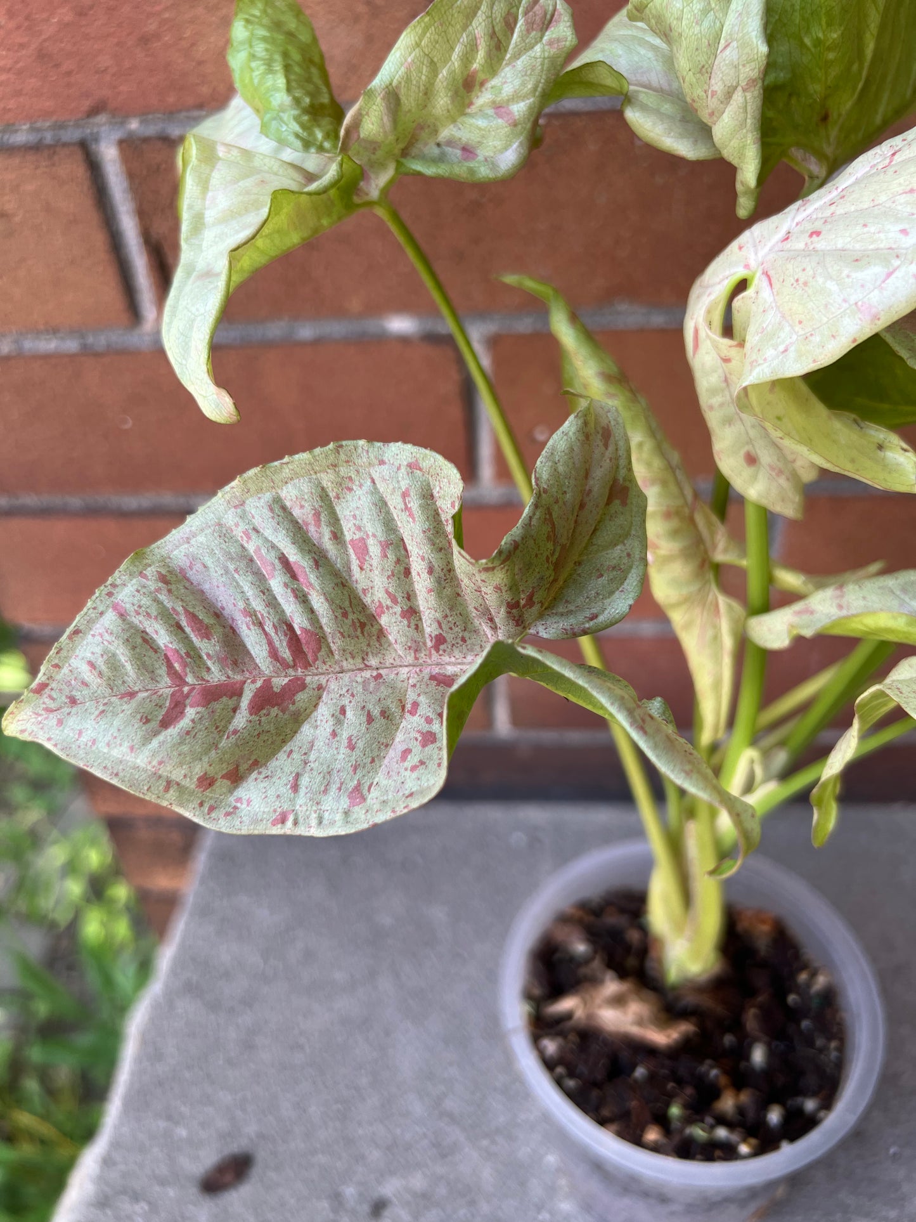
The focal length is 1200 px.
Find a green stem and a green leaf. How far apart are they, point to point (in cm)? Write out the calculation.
Green stem: pixel (524, 489), depth ≈ 29.1 cm
Green leaf: pixel (665, 519), depth ≈ 26.6 cm
Difference across the image ≈ 3.1 cm
Depth difference = 29.1 − 26.6 = 2.5 cm
Distance = √(difference across the image² + depth difference²) = √(3.1² + 2.5²) = 4.0 cm
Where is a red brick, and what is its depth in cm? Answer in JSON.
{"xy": [497, 231], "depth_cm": 34.9}
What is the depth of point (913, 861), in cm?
44.5
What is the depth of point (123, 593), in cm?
23.7
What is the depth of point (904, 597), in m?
0.248
